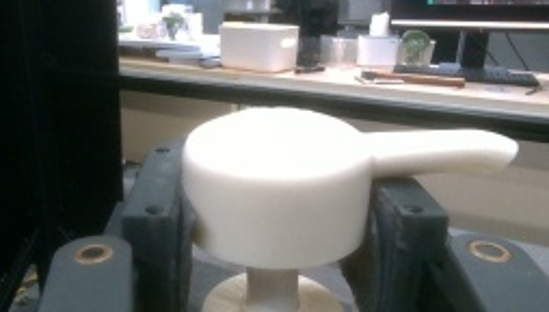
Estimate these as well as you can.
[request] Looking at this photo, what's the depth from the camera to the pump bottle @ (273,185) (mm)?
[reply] around 76 mm
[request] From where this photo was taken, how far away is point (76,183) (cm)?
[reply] around 132.7 cm
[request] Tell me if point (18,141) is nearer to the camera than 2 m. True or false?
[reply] true
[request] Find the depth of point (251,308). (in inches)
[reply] around 3.5 in
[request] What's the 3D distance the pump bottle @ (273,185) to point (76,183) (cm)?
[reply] around 138.1 cm
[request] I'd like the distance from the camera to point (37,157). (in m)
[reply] around 1.246 m
